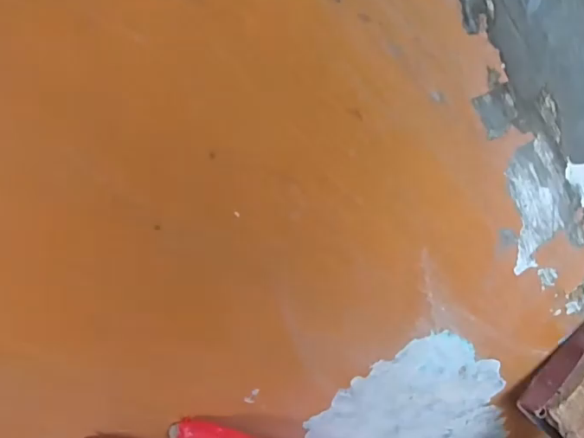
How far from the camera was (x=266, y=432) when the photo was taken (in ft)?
0.876

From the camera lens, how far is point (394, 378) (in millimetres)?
289

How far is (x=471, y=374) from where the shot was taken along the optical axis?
329 millimetres

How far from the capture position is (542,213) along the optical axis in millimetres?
248

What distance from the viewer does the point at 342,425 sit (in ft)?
0.981

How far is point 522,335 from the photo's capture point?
1.065 ft

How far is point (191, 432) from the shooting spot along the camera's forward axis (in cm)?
22.6
